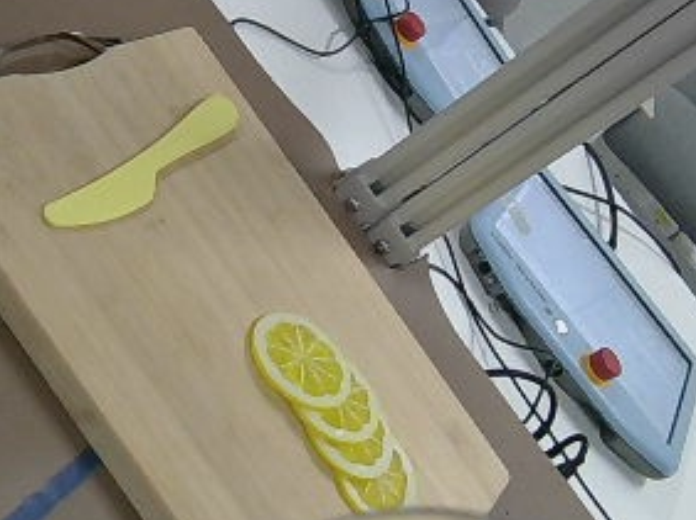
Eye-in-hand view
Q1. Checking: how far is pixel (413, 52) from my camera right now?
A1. Depth: 1.10 m.

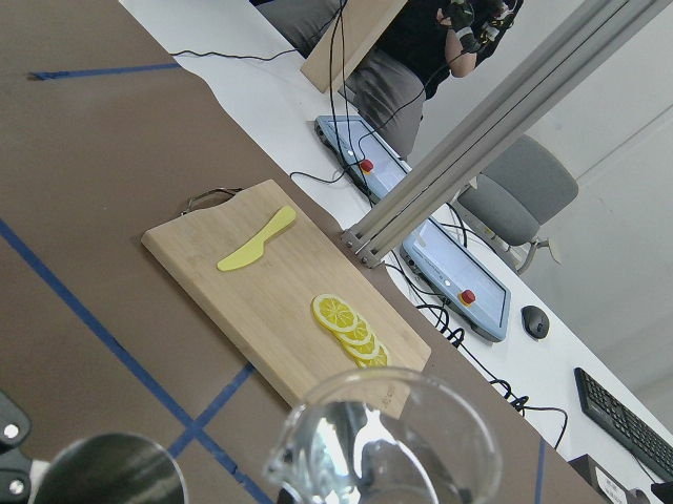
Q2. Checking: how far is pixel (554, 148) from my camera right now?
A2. Depth: 2.34 m.

